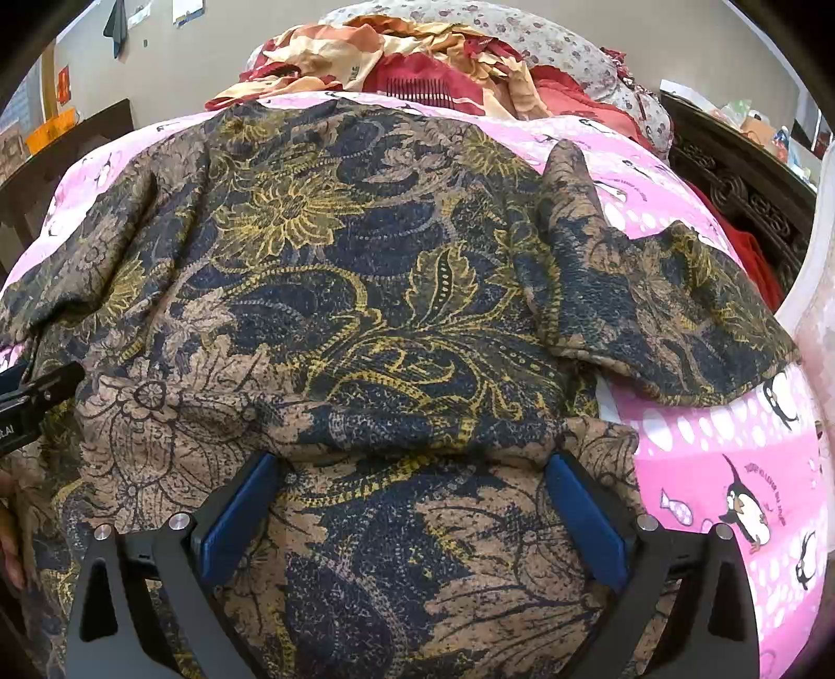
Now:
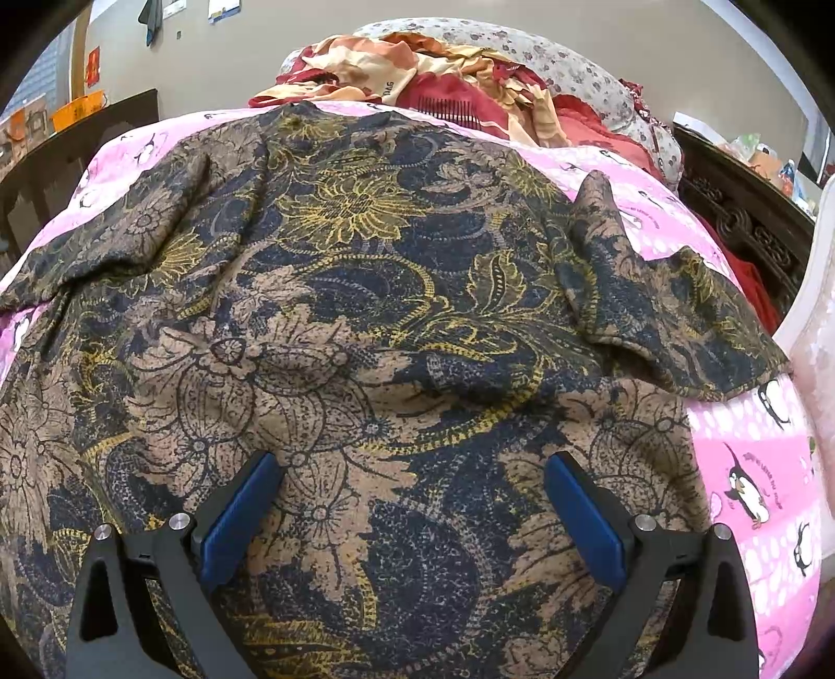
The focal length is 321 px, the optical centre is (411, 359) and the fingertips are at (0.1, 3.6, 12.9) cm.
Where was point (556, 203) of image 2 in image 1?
[523, 180]
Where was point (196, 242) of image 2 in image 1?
[139, 270]
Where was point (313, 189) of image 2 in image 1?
[249, 196]
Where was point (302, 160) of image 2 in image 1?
[243, 165]
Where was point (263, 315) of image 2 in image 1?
[187, 351]
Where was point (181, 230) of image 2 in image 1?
[128, 256]
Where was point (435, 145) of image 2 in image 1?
[381, 129]
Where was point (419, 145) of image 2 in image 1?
[363, 131]
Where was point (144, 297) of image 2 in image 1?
[92, 343]
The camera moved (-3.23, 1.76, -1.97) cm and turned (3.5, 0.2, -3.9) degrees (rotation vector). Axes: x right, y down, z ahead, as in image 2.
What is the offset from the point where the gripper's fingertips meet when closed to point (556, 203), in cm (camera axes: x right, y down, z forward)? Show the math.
In image 1: (523, 180)
Lens distortion: too large to triangulate
Depth ~ 21.4 cm
Right of the camera ~ 11.5 cm
Down from the camera ~ -12.4 cm
Offset = (right, down, depth) - fingertips = (11.5, -12.4, 21.4) - (0.1, 3.6, 12.9) = (11.4, -16.0, 8.5) cm
Between the fingers? no
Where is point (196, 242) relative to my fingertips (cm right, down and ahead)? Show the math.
In image 1: (139, 270)
Lens distortion: too large to triangulate
Depth ~ 18.0 cm
Right of the camera ~ -15.4 cm
Down from the camera ~ -8.3 cm
Offset = (right, down, depth) - fingertips = (-15.4, -8.3, 18.0) - (0.1, 3.6, 12.9) = (-15.5, -11.9, 5.1) cm
Between the fingers? no
